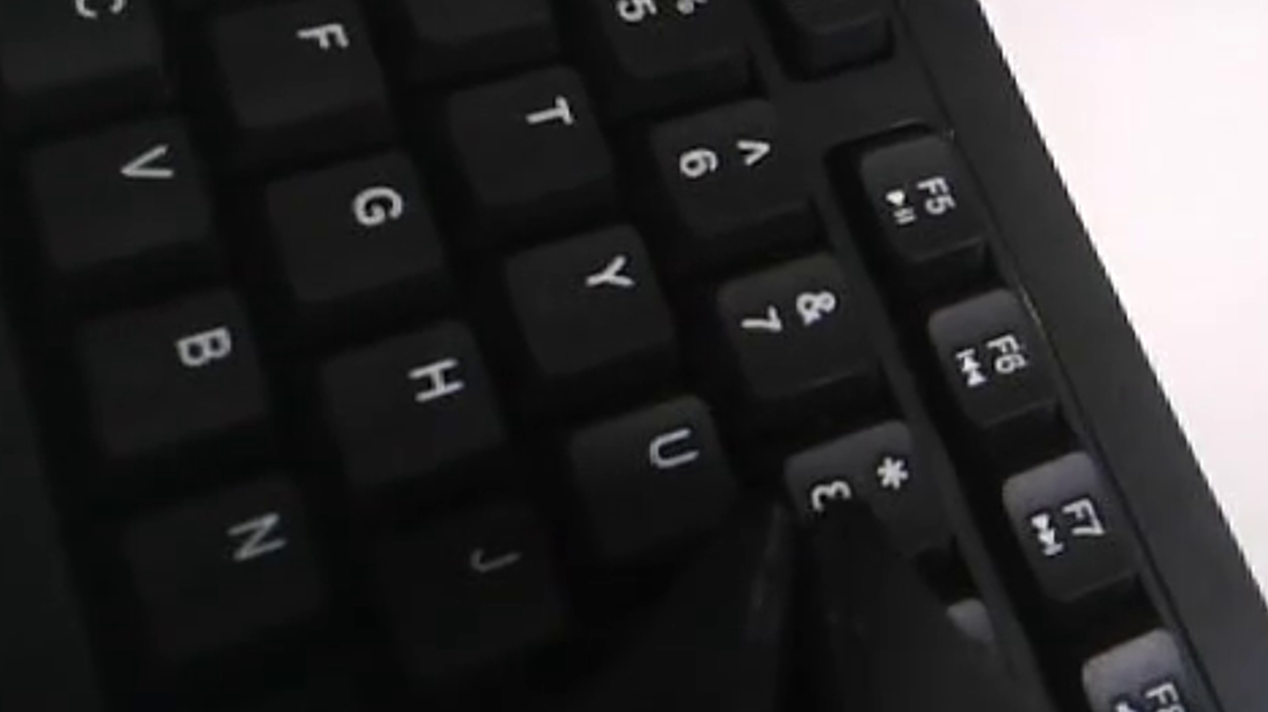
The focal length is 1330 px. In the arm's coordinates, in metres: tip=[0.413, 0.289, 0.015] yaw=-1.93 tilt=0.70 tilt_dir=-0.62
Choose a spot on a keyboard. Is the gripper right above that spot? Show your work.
Keyboard: at (478, 155)
Going straight down, the gripper lands at: (777, 669)
Gap right in the image ≈ -0.033 m
Gap up in the image ≈ 0.050 m
Image right, in the arm's axes = (cos(yaw), sin(yaw)) = (cos(-1.93), sin(-1.93)) = (-0.352, -0.936)
Image up, in the arm's axes = (-sin(yaw), cos(yaw)) = (0.936, -0.352)
Move = gap right × image right + gap up × image up = -0.033 × (-0.352, -0.936) + 0.050 × (0.936, -0.352) = (0.058, 0.013) m
New position = tip + move = (0.413, 0.289) + (0.058, 0.013) = (0.471, 0.302) m
Length of the move = √(0.058² + 0.013²) = 0.059 m
Lined up (within 0.02 m)? 0.059 ≥ 0.02, so no
